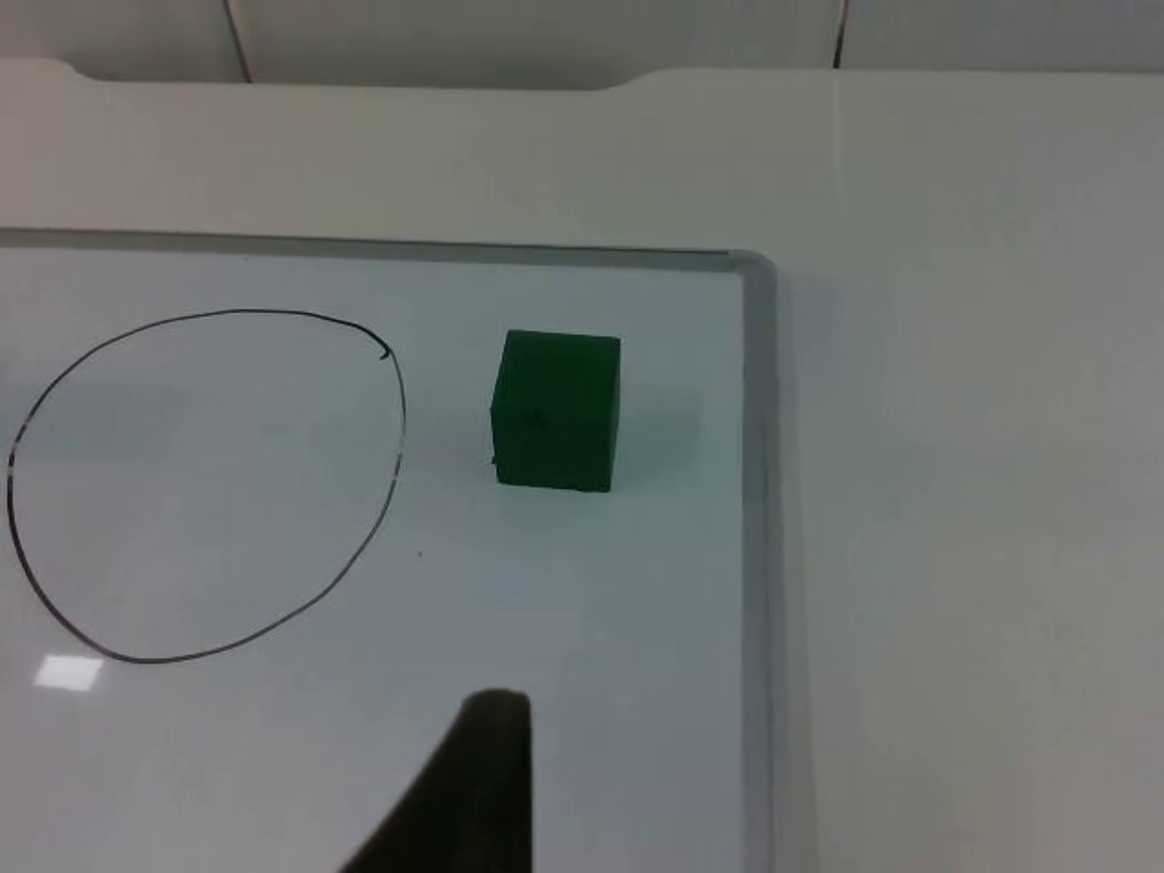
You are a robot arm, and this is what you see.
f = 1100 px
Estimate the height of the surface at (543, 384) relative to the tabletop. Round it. 6 cm
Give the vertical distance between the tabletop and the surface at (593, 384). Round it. 6 cm
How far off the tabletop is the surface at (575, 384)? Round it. 6 cm
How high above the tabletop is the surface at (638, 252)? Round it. 0 cm
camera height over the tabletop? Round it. 37 cm
